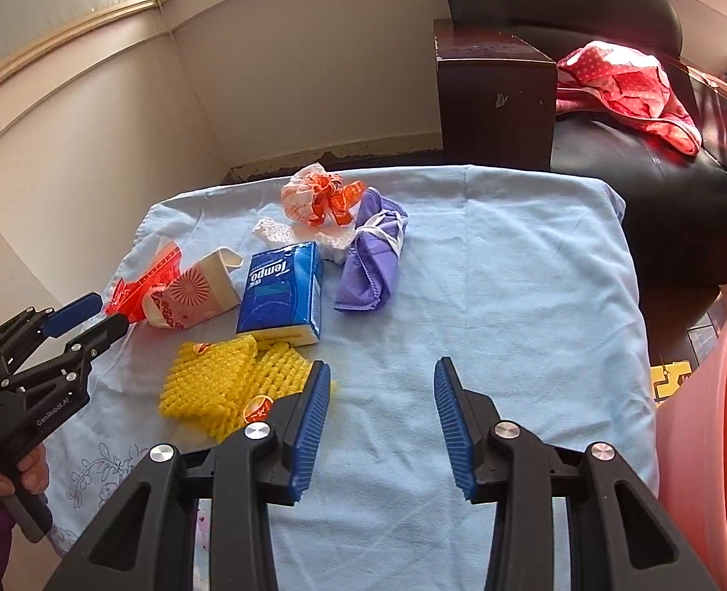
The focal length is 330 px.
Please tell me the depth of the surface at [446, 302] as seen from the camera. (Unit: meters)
around 0.212 m
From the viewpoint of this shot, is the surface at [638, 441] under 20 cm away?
yes
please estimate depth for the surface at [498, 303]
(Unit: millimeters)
around 201 mm
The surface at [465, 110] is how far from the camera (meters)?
around 0.417 m
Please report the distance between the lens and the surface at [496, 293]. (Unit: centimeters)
around 20.6 cm
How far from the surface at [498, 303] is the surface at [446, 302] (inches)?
around 1.4 in
